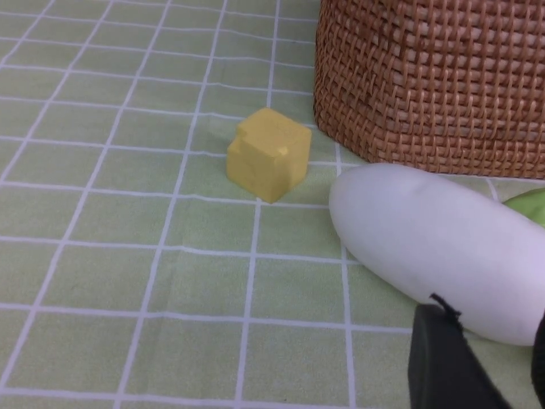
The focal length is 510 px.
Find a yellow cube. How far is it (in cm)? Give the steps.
Pixel: (268, 151)
Edges: (250, 192), (288, 118)
Span in pixels = sqrt((288 - 250)^2 + (192 - 118)^2) = 83 px
Actual span: about 4.6 cm
Distance from the camera = focal length * actual span / span in pixels = 510 * 4.6 / 83 = 28.3 cm
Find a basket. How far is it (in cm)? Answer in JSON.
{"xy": [493, 88], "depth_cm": 27.5}
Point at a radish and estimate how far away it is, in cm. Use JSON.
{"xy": [437, 237], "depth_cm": 21.5}
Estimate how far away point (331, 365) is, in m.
0.22
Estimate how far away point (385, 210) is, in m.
0.23
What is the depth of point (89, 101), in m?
0.34
